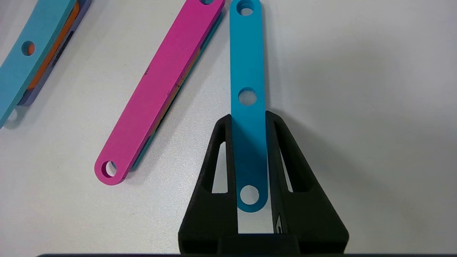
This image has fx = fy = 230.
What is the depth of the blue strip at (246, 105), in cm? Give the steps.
True size ≈ 1.8 cm
Edges: (230, 106), (265, 105)
Apparent size = sqrt((265 - 230)^2 + (106 - 105)^2) = 35 px
Distance from the camera = focal length * true size / apparent size = 230 * 1.8 / 35 = 11.8 cm
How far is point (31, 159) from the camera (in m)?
0.15
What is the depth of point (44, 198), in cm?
14.9
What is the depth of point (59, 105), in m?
0.15
